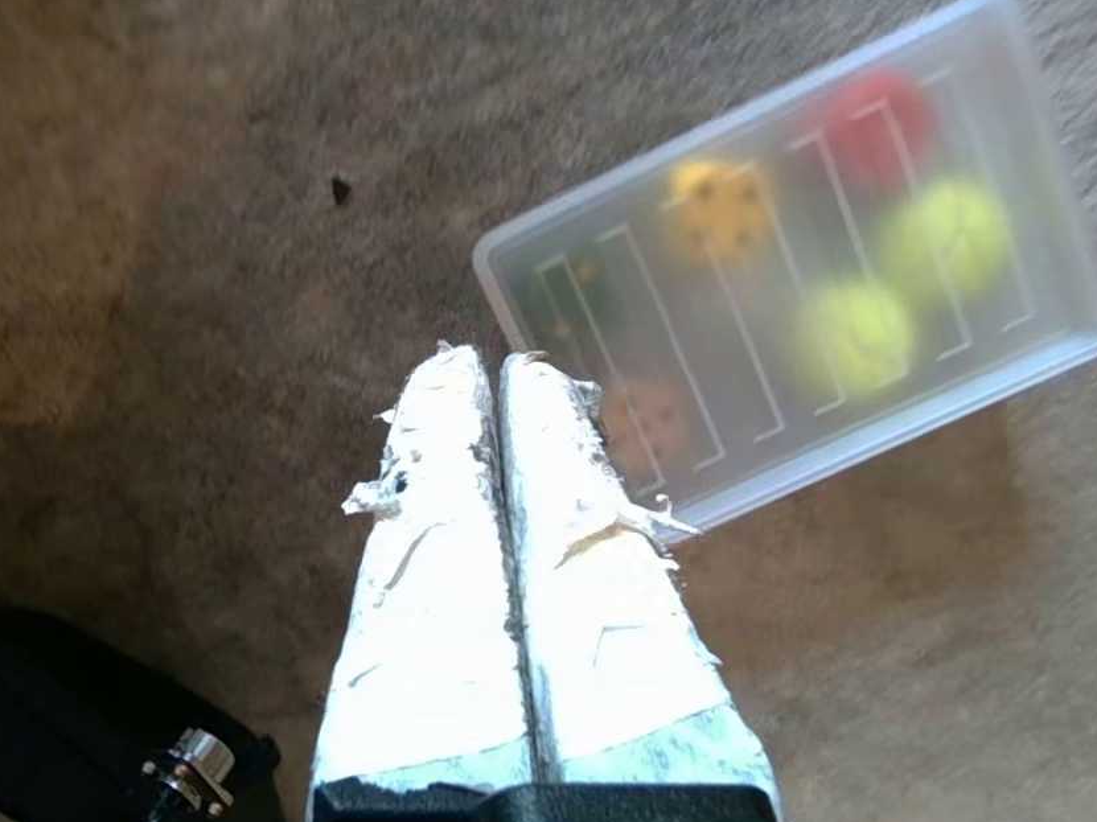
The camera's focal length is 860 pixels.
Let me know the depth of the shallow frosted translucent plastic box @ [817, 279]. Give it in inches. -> The camera is 16.9 inches from the shallow frosted translucent plastic box @ [817, 279].
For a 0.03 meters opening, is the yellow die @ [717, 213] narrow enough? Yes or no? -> No.
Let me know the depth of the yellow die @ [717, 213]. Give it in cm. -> I'd estimate 42.0 centimeters.
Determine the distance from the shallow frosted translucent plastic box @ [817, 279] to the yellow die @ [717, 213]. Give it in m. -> About 0.062 meters, straight-line.
